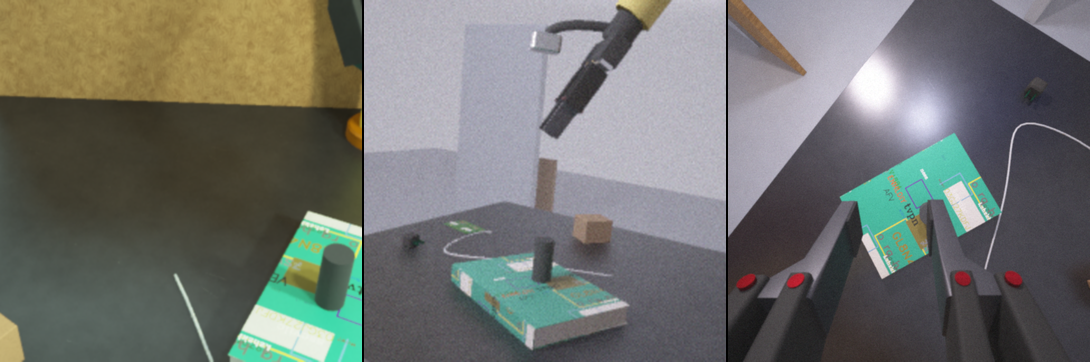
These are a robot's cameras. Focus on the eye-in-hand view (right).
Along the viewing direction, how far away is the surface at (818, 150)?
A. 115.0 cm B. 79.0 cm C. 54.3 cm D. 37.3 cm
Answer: D.
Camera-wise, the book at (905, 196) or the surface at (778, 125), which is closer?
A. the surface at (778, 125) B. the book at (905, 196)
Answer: B.
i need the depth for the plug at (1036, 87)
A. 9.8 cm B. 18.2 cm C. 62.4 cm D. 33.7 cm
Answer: D.
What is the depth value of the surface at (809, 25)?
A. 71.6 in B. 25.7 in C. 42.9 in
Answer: C.
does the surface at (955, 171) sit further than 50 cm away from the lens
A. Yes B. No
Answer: B.
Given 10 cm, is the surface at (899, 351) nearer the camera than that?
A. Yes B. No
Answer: B.
